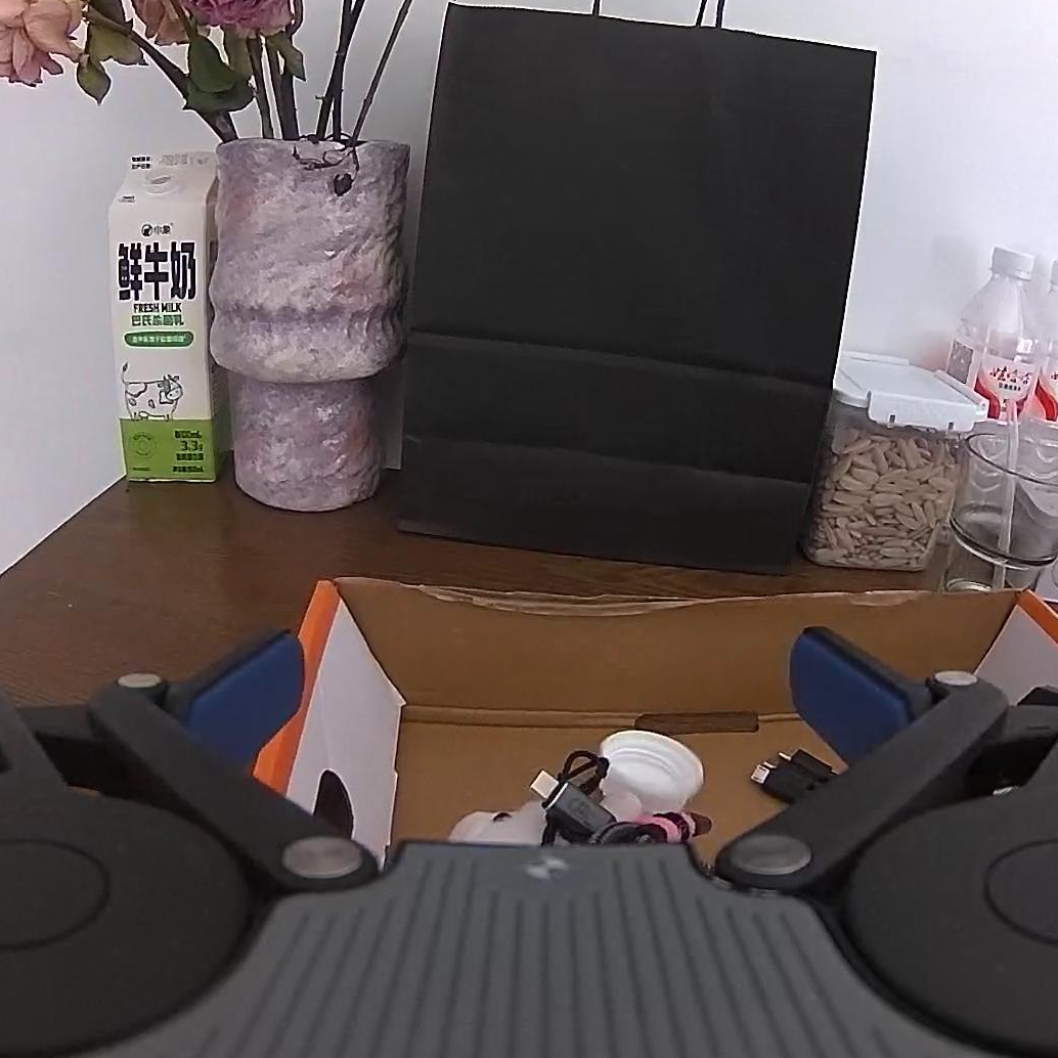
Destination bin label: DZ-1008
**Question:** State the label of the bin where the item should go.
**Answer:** The item should go to the bin labelled DZ-1008.

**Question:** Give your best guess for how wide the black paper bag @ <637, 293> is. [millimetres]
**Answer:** 253

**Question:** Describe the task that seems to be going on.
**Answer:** The gripper seems to be reaching towards an open box of small items, perhaps to pick something out or put something in.

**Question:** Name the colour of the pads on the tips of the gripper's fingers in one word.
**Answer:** Blue

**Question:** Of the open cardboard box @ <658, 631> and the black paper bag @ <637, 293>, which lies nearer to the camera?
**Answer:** open cardboard box

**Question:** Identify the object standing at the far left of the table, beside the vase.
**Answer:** It is a carton of fresh milk.

